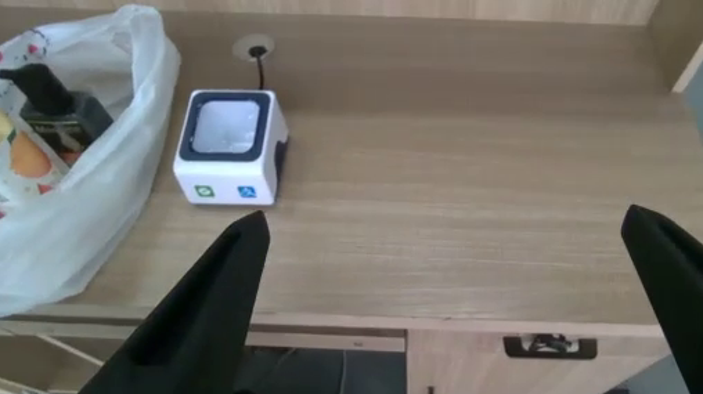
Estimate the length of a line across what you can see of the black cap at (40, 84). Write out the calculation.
True size ~ 3.4 cm
Opposite edges: (27, 100), (51, 73)
Size in the image = sqrt((51 - 27)**2 + (100 - 73)**2) = 36 px
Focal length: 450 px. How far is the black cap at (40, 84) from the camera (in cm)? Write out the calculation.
Depth = focal length * true size / size in the image = 450 * 3.4 / 36 = 42.5 cm
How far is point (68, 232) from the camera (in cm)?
41.5
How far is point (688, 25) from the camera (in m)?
0.56
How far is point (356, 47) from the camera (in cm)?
64.1
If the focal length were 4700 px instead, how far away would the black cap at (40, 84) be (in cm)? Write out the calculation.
Depth = focal length * true size / size in the image = 4700 * 3.4 / 36 = 443.9 cm
